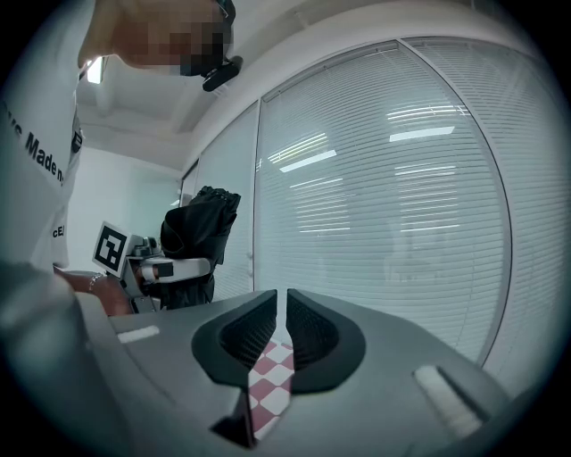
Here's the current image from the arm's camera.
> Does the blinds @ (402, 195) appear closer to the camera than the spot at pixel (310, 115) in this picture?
yep
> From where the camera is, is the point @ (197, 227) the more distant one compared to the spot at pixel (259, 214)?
nope
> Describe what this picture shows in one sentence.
A fisheye view from a gripper shows its black jaws near a pink-and-white checkered item, with a person in a white shirt on the left and glass panels with blinds behind.
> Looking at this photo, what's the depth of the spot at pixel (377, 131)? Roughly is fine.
16 inches
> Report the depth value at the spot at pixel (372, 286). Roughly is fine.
16 inches
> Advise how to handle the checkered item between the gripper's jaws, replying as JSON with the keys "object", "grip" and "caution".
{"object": "checkered item", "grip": "close the jaws gently on both sides of it", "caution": "use light force until it is clear how soft or rigid it is"}
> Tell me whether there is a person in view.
Yes, a person is partly visible on the left.
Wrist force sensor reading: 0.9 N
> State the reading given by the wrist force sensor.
The wrist force sensor reads 0.9 N.
